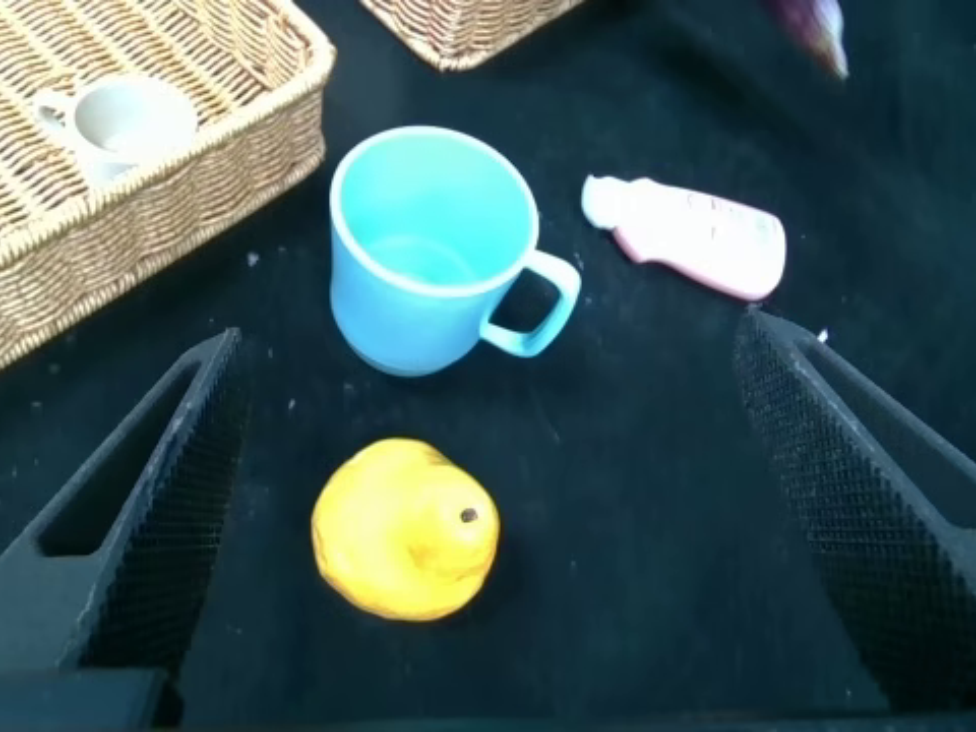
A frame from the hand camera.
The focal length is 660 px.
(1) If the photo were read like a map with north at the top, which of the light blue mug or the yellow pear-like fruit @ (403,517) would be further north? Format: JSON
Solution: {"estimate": "the light blue mug"}
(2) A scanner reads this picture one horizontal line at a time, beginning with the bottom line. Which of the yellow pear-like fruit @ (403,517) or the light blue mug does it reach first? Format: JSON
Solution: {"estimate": "the yellow pear-like fruit"}
